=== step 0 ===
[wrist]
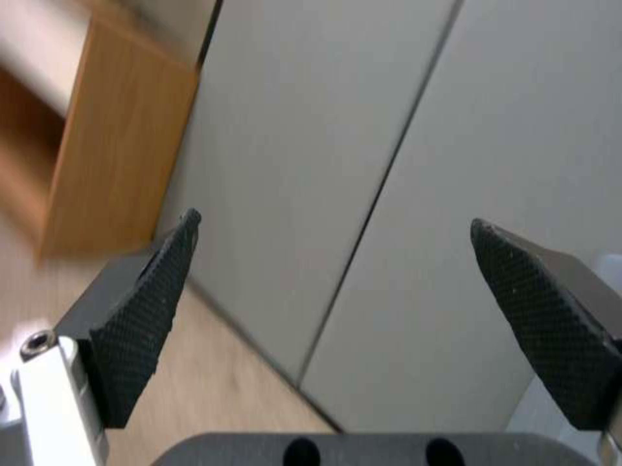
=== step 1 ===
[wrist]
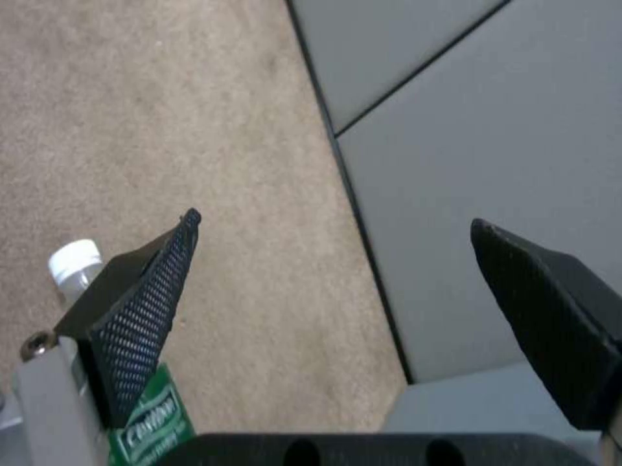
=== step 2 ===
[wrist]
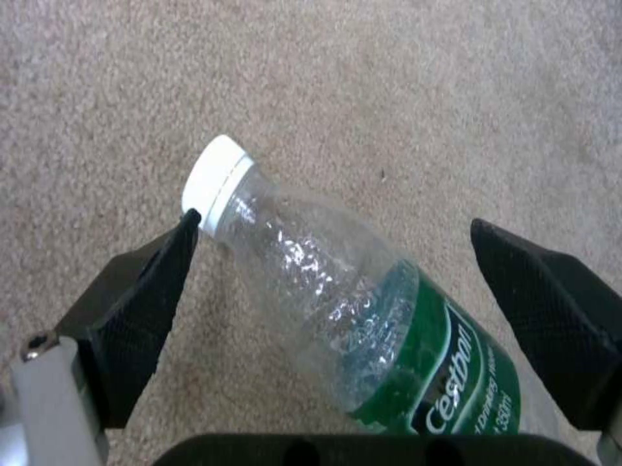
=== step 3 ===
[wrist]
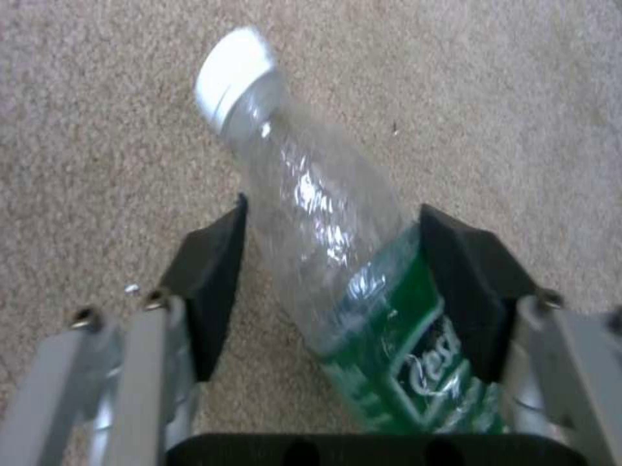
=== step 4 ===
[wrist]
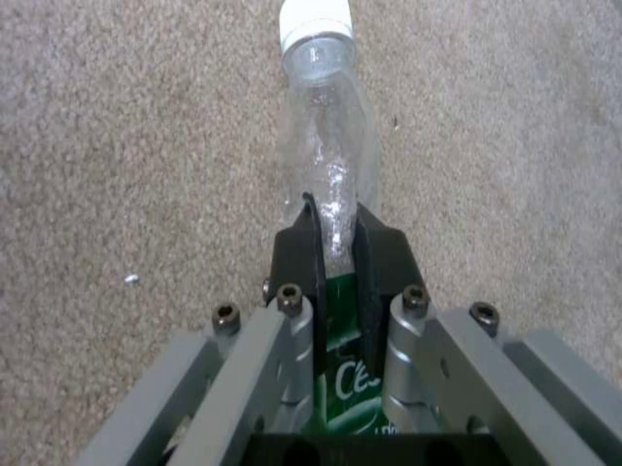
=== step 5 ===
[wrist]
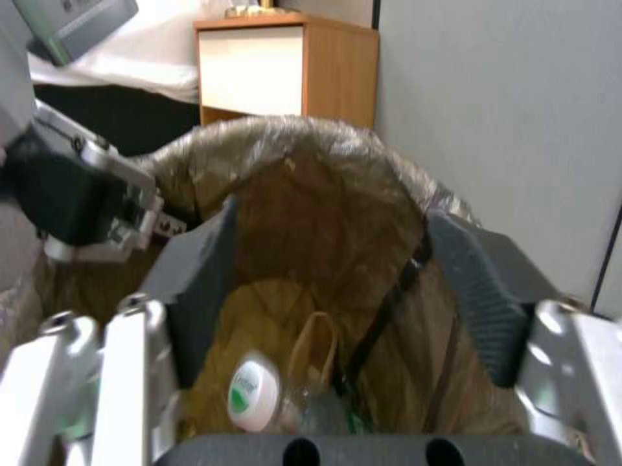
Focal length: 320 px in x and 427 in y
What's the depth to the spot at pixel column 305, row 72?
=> Roughly 64.1cm.
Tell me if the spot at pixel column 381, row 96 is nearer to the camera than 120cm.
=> yes
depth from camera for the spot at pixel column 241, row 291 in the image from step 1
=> Maybe 34.7cm.
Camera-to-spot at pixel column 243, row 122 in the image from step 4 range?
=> The depth is 15.1cm.
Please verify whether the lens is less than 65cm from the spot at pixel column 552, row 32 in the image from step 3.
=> yes
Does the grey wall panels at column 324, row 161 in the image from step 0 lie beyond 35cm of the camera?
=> yes
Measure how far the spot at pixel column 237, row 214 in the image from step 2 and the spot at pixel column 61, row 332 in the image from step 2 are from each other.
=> About 6.4cm apart.
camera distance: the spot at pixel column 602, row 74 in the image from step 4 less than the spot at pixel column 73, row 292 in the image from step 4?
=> no
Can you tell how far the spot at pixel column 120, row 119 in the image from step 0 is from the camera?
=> The camera is 71.1cm from the spot at pixel column 120, row 119 in the image from step 0.
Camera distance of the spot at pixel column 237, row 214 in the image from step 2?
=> The depth is 12.4cm.
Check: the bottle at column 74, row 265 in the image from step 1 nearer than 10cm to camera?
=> no
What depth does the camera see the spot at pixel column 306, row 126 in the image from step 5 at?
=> Close to 20.1cm.
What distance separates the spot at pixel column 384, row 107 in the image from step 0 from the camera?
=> It's about 69.4cm away.
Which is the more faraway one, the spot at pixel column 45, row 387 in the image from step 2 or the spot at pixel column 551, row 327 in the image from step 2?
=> The spot at pixel column 551, row 327 in the image from step 2 is further.
